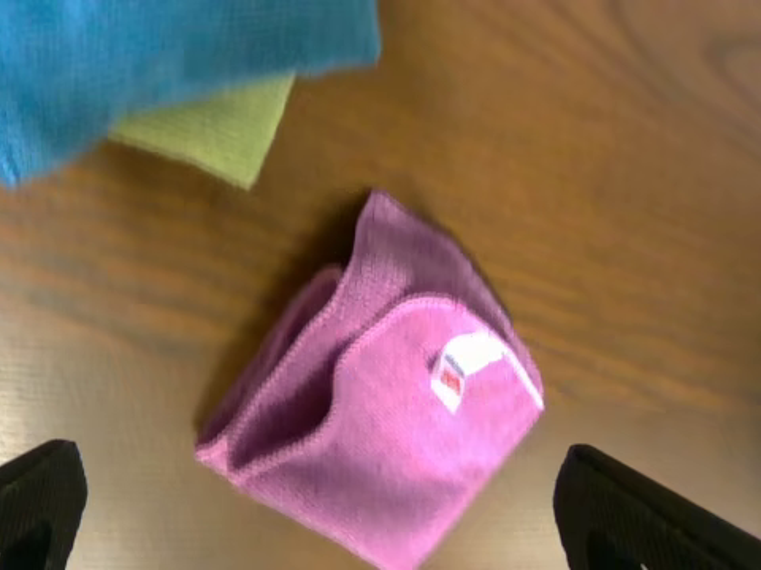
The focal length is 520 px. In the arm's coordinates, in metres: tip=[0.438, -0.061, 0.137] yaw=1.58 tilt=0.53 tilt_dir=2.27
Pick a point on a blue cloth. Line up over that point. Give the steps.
Blue cloth: pixel (37, 68)
Going straight down, the gripper lands at: (174, 323)
Error right in the picture ≈ -0.045 m
Error up in the picture ≈ 0.086 m
Picture right, in the arm's axes = (cos(yaw), sin(yaw)) = (cos(1.58), sin(1.58)) = (-0.009, 1.000)
Picture up, in the arm's axes = (-sin(yaw), cos(yaw)) = (-1.000, -0.009)
Move = error right * picture right + error up * picture up = -0.045 * (-0.009, 1.000) + 0.086 * (-1.000, -0.009) = (-0.086, -0.046) m
New position = tip + move = (0.438, -0.061) + (-0.086, -0.046) = (0.352, -0.107) m
Length of the move = sqrt((-0.086)^2 + (-0.046)^2) = 0.098 m
Already lined up (within 0.02 m)? 0.098 >= 0.02, so no
